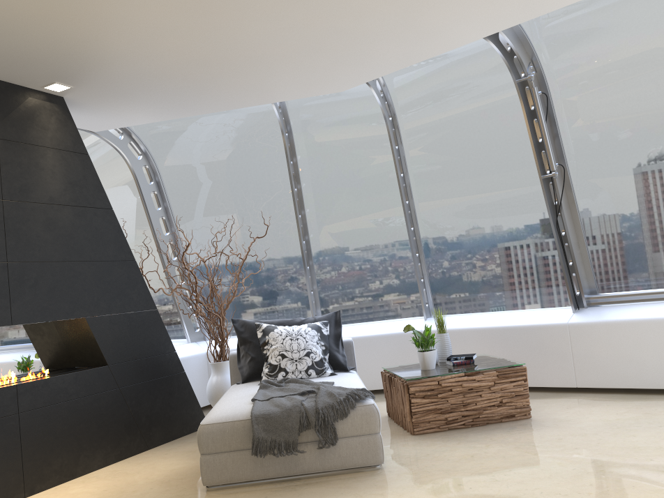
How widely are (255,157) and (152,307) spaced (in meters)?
2.20

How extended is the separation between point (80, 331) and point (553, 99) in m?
4.49

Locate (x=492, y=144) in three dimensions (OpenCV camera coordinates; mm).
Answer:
(1555, -1020, 6016)

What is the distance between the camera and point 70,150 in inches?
191

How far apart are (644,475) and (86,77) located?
4401 mm

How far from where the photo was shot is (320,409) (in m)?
3.86

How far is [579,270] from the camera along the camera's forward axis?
224 inches

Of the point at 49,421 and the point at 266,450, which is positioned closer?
the point at 266,450

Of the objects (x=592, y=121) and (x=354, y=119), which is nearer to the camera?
(x=592, y=121)

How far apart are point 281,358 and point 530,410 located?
6.56 ft

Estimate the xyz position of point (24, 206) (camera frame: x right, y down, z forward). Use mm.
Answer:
(-2206, -308, 4424)

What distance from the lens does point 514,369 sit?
15.7ft

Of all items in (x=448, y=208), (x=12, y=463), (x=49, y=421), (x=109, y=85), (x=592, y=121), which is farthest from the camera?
(x=448, y=208)

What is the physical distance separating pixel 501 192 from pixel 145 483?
412cm

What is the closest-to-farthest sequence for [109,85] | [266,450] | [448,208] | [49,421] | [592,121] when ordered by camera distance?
[266,450]
[49,421]
[109,85]
[592,121]
[448,208]

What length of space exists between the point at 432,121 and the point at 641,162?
1.99 metres

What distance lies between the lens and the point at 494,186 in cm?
613

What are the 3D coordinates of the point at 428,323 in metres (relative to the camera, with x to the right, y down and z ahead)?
(1.04, 0.80, 6.67)

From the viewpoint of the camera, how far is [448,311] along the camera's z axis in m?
6.90

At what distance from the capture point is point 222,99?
5349 millimetres

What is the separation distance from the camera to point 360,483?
12.1 ft

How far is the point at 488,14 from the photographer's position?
422 centimetres

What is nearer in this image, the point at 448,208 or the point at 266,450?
the point at 266,450
